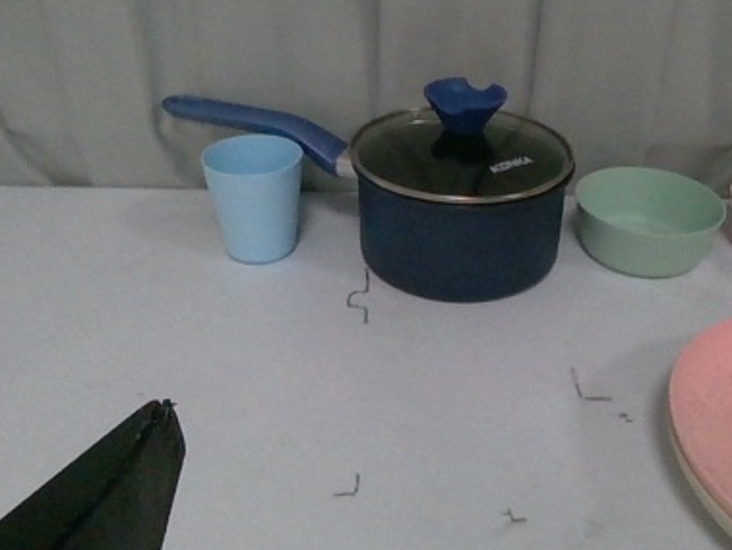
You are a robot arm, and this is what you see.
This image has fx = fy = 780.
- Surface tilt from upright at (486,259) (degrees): 7
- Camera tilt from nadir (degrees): 57
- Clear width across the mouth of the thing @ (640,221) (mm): 109
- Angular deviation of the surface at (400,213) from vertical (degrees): 7
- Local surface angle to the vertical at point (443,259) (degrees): 8
